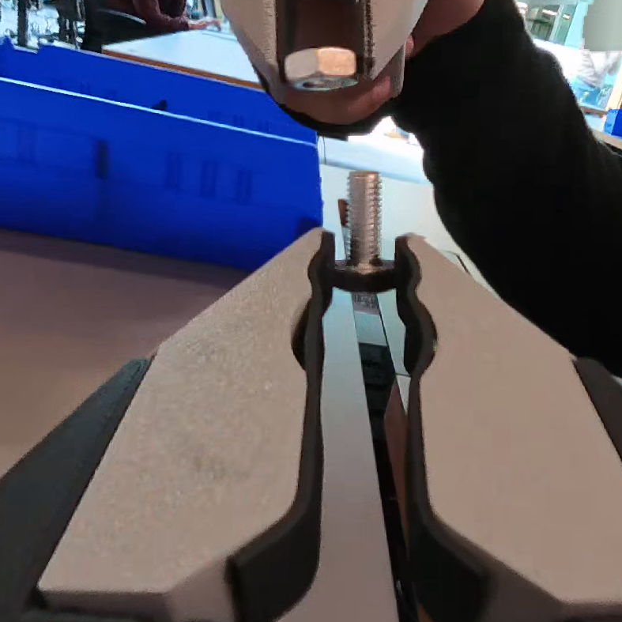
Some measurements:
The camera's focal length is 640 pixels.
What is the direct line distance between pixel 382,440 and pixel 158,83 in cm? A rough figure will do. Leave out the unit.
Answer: 42
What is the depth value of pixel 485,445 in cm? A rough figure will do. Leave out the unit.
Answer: 8
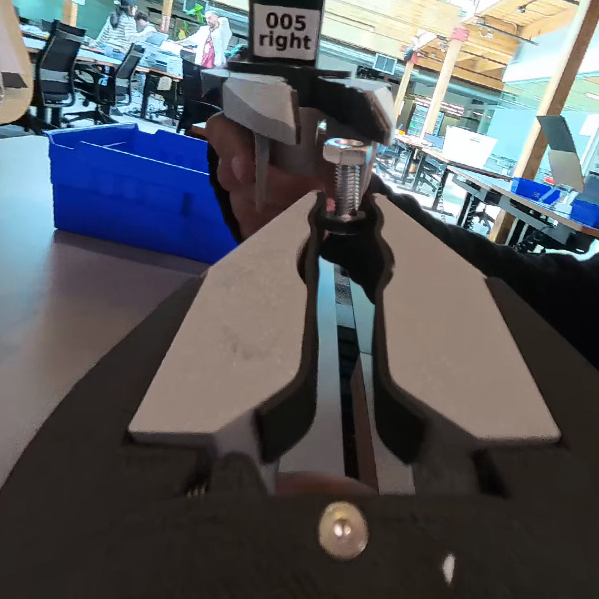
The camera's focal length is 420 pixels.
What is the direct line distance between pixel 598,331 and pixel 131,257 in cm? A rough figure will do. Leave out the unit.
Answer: 46
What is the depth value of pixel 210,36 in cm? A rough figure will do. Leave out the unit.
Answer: 386
